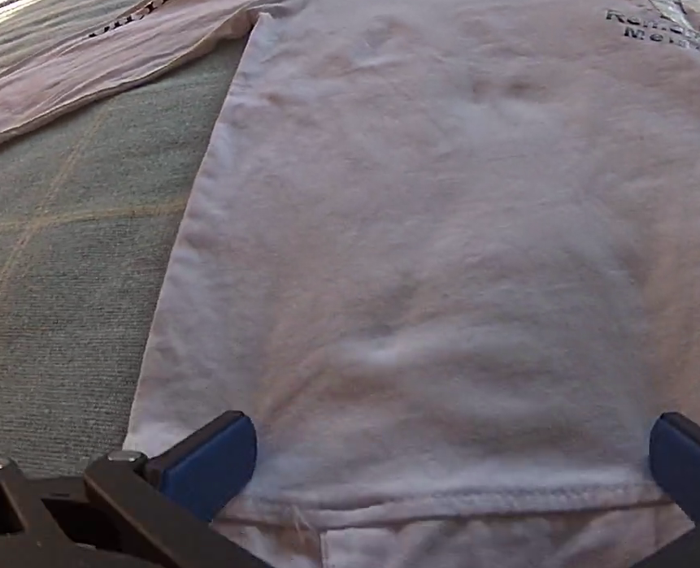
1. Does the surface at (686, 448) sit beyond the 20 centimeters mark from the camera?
No
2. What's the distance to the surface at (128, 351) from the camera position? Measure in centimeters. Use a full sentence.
Seen from the camera, the surface at (128, 351) lies at a depth of 18.5 centimeters.
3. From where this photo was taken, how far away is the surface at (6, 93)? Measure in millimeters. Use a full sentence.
From where the picture was taken, the surface at (6, 93) is about 352 millimeters away.
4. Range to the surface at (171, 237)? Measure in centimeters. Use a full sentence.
Seen from the camera, the surface at (171, 237) lies at a depth of 21.6 centimeters.
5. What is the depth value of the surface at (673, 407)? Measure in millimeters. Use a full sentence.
The range from the camera to the surface at (673, 407) is 137 millimeters.
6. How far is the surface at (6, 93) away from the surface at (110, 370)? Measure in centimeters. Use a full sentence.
The vector from the surface at (6, 93) to the surface at (110, 370) has a length of 28.1 centimeters.
